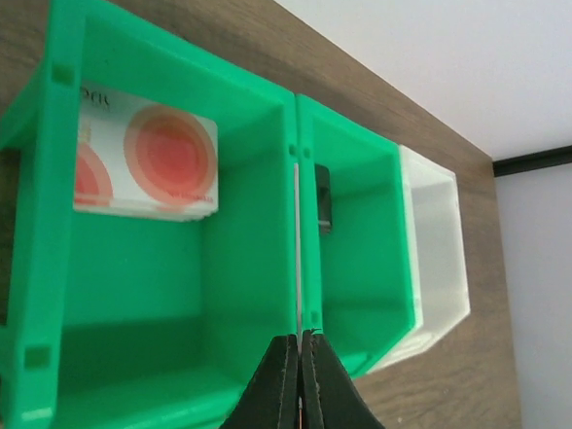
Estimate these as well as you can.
far object the spot at <70, 89> vs the spot at <208, 240> ... the spot at <208, 240>
camera range to the spot at <408, 40> ... 40 cm
Distance (the spot at <208, 240>, the spot at <408, 40>) ... 31 cm
farther target (the spot at <310, 143>, the spot at <559, 52>) ... the spot at <559, 52>
